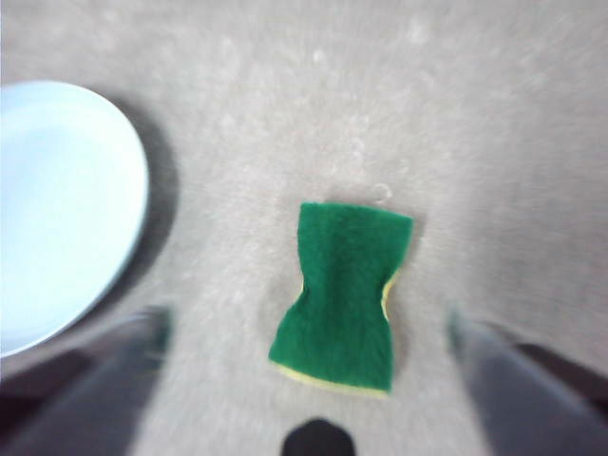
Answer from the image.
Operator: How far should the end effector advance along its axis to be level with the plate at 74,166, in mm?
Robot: approximately 199mm
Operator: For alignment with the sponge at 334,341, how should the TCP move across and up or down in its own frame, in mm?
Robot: right: 13mm, down: 68mm
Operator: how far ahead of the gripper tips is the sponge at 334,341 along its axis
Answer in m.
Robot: approximately 0.077m
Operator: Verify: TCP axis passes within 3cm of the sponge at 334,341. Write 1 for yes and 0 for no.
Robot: 0
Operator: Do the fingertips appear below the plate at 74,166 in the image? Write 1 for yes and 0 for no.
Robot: 1
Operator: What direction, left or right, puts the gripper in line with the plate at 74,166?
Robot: left
